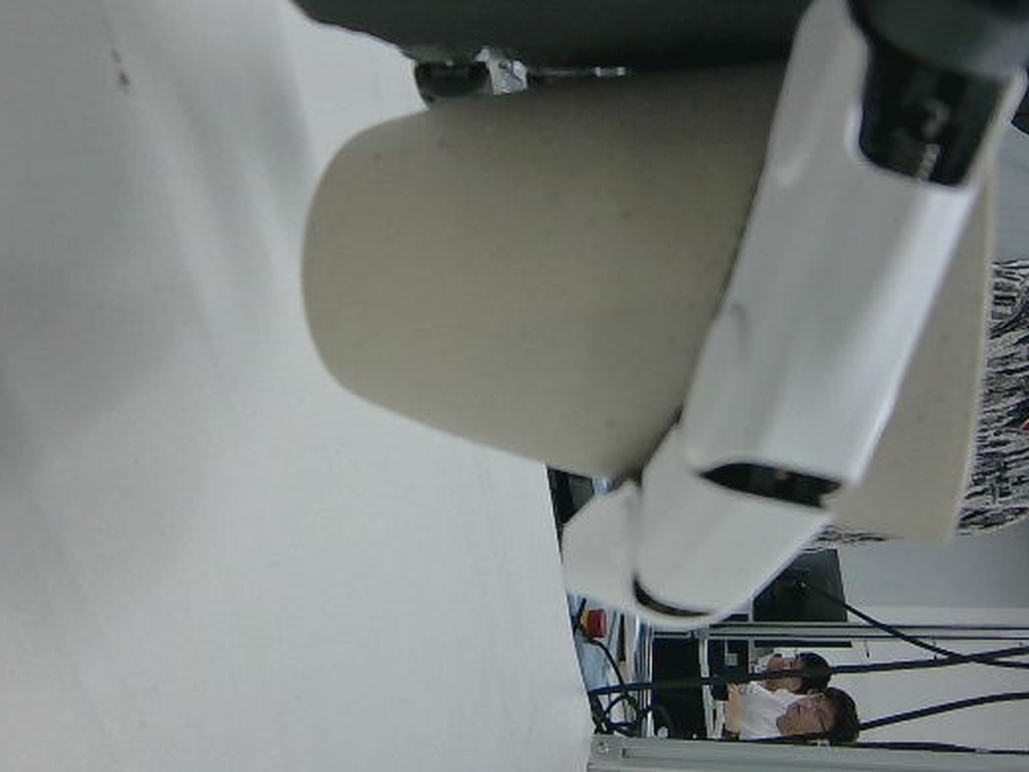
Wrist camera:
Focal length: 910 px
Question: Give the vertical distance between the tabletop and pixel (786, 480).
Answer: Its height is 6.1 inches.

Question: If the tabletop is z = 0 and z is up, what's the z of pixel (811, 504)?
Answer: It's 6.2 inches up.

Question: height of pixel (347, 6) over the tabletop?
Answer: It's 4.4 inches up.

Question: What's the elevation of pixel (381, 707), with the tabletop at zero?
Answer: It's 0.0 inches up.

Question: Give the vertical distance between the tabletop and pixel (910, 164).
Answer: It's 6.5 inches up.

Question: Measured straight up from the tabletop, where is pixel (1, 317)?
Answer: It's 0.0 inches up.

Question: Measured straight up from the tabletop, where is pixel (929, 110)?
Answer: It's 6.6 inches up.

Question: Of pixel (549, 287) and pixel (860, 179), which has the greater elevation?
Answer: It's pixel (860, 179).

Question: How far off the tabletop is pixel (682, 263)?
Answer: It's 5.7 inches up.

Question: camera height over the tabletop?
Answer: The camera is at 6.1 inches.

